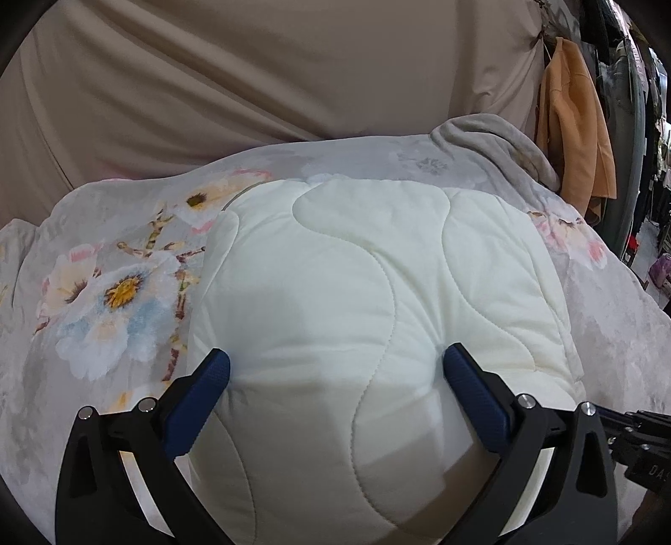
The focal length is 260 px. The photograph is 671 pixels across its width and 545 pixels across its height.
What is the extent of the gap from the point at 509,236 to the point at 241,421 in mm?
187

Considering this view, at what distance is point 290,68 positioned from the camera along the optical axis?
1.232 feet

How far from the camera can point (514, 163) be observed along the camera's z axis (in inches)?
17.29

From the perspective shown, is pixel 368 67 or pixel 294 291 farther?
pixel 368 67

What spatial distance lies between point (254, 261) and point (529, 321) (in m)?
0.157

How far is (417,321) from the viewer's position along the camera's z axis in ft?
0.384

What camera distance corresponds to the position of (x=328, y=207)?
16.0 centimetres

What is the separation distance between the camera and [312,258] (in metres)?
0.136

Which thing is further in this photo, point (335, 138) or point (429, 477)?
point (335, 138)

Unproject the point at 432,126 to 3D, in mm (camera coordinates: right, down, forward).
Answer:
(247, -373, 559)

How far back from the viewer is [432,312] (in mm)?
120

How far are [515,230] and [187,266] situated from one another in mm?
344

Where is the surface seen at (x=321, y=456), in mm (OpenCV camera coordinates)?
(-5, 71, 82)

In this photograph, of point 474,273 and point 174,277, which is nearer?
point 474,273

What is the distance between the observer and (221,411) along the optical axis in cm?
9.7

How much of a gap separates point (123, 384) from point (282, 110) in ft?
1.716

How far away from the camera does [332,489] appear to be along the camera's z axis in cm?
7.4

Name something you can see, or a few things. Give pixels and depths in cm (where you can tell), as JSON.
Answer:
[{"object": "grey fleece blanket", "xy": [494, 142], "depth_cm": 44.5}, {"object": "beige curtain", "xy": [250, 75], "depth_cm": 36.3}, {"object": "floral bedspread", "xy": [104, 293]}, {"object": "folded white quilted garment", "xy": [335, 293], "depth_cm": 12.3}, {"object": "orange garment", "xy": [576, 124]}]
